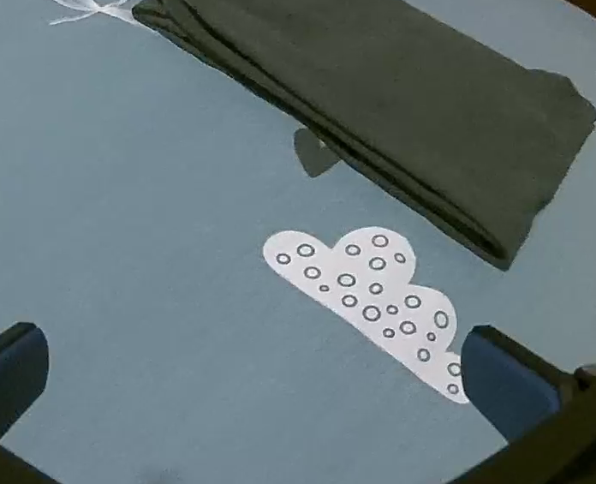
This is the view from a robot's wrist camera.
Input: Report the depth value at the spot at (32,112).
Options: 764 millimetres | 357 millimetres
Output: 357 millimetres
Input: Estimate how far from the lens the spot at (300,59) is.
Options: 404 millimetres | 839 millimetres
Output: 404 millimetres
Input: The spot at (230,287) is how far from the camera?
Options: 145 millimetres | 67 millimetres | 312 millimetres | 672 millimetres
Output: 312 millimetres
Input: Compared with the spot at (335,357), is the spot at (25,95) closer to the camera?
Options: No | Yes
Output: No
Input: Looking at this photo, would you say the spot at (454,465) is nearer to the camera than the spot at (555,8)?
Options: Yes | No
Output: Yes
